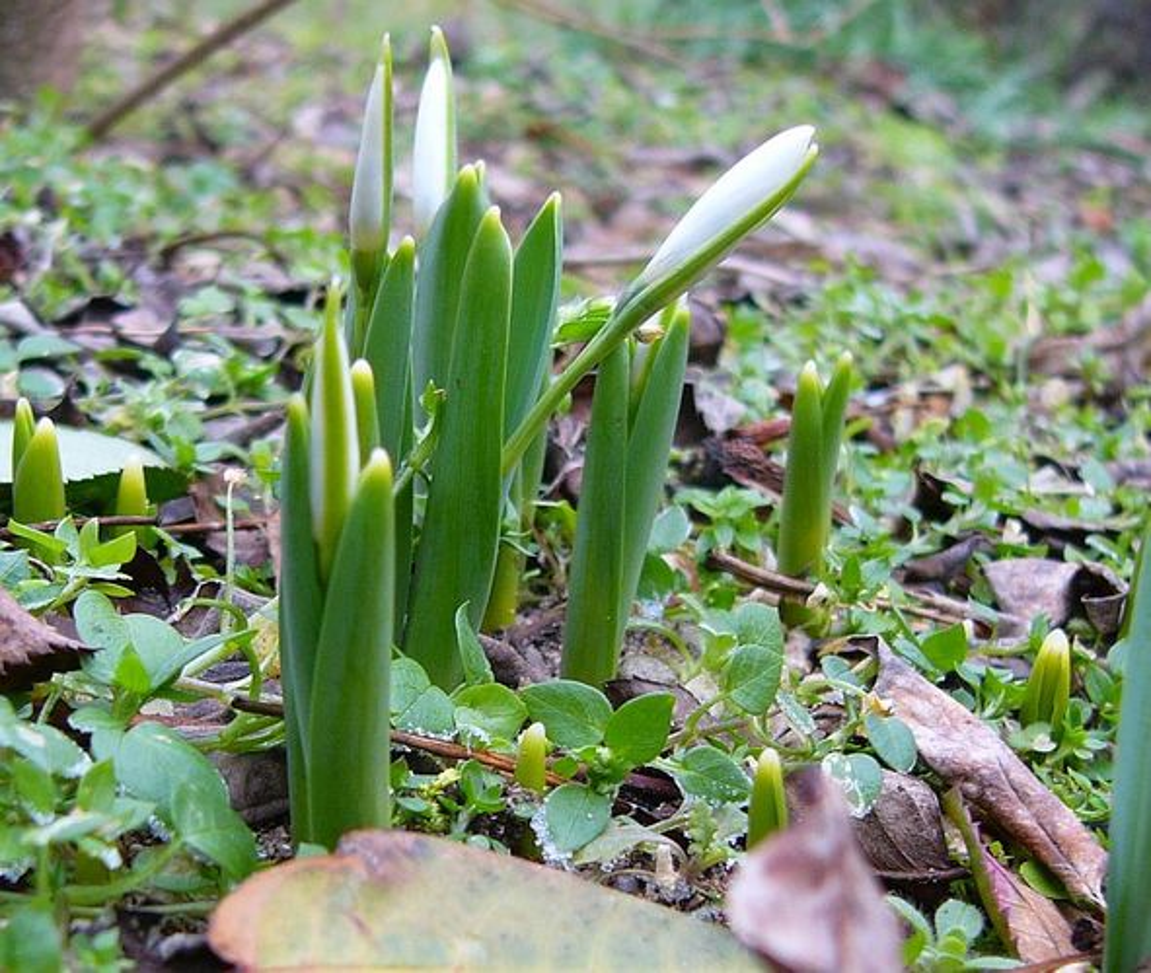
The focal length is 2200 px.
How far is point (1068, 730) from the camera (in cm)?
29.6
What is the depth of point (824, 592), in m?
0.320
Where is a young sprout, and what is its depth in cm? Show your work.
Pixel: (686, 257)
Edge pixels: (503, 464), (811, 129)
Size in the image = √((811 - 503)² + (464 - 129)²) = 455 px
Actual size ≈ 5.4 cm
Depth = focal length · actual size / size in the image = 2200 · 5.4 / 455 = 26.1 cm
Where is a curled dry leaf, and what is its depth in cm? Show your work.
Pixel: (992, 777)
Edge pixels: (879, 662), (1101, 886)
Size in the image = √((1101 - 879)² + (886 - 662)²) = 315 px
Actual size ≈ 4.0 cm
Depth = focal length · actual size / size in the image = 2200 · 4.0 / 315 = 27.9 cm
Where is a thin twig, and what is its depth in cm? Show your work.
Pixel: (805, 588)
Edge pixels: (707, 565), (986, 621)
Size in the image = √((986 - 707)² + (621 - 565)²) = 285 px
Actual size ≈ 4.3 cm
Depth = focal length · actual size / size in the image = 2200 · 4.3 / 285 = 33.2 cm
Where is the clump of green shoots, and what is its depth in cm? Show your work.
Pixel: (497, 368)
Edge pixels: (439, 36), (456, 684)
Size in the image = √((456 - 439)² + (684 - 36)²) = 648 px
Actual size ≈ 8.1 cm
Depth = focal length · actual size / size in the image = 2200 · 8.1 / 648 = 27.5 cm
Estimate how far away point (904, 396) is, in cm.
44.7
